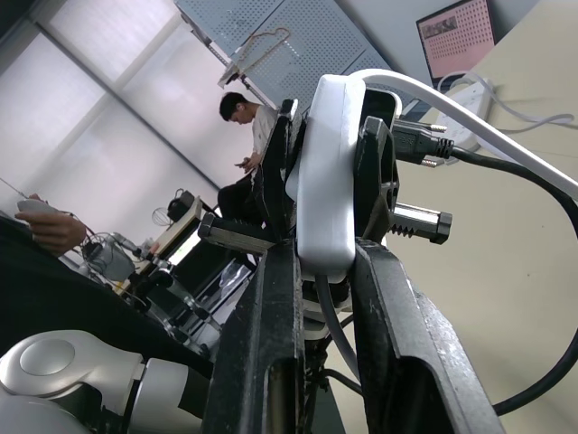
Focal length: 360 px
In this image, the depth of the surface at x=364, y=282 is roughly 8 cm.
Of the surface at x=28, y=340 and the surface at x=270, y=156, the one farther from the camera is the surface at x=28, y=340.
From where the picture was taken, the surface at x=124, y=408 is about 31 cm away.
